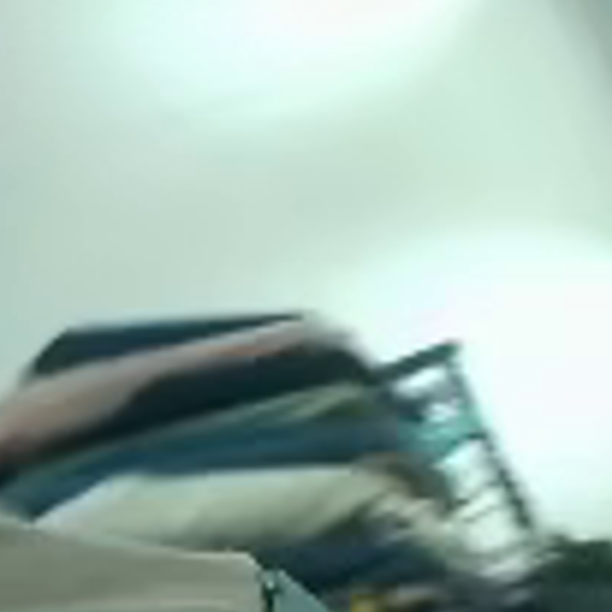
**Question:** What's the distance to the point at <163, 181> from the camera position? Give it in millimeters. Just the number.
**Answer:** 3056

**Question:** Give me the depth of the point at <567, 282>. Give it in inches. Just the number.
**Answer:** 117.8

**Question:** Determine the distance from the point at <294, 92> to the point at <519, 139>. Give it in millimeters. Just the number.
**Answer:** 501

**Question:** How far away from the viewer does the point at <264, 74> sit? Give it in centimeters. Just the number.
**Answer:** 319.0

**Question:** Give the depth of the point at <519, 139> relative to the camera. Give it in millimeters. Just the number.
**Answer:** 3146

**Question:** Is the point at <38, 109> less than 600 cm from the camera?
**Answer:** yes

